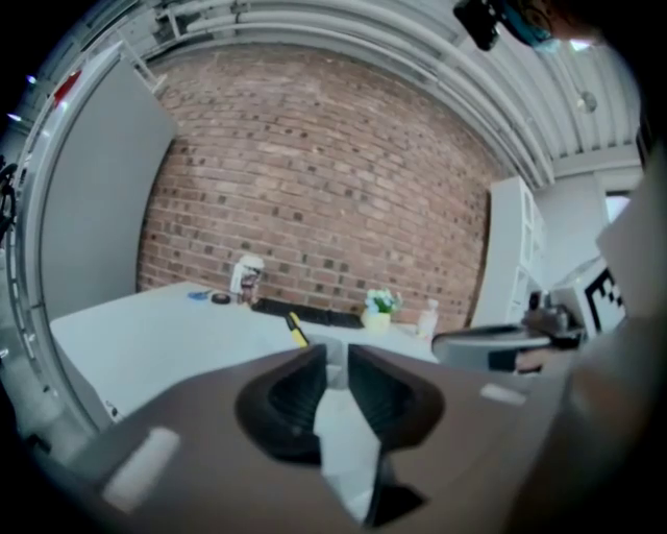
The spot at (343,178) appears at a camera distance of 0.676 m.
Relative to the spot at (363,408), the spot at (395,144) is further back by 0.636 m.
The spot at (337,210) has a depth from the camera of 0.684 m.
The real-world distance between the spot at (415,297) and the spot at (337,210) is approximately 0.632 m.
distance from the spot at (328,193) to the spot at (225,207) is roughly 0.465 m
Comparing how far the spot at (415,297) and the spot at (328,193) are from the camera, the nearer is the spot at (328,193).
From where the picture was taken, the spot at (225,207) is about 0.582 m away.
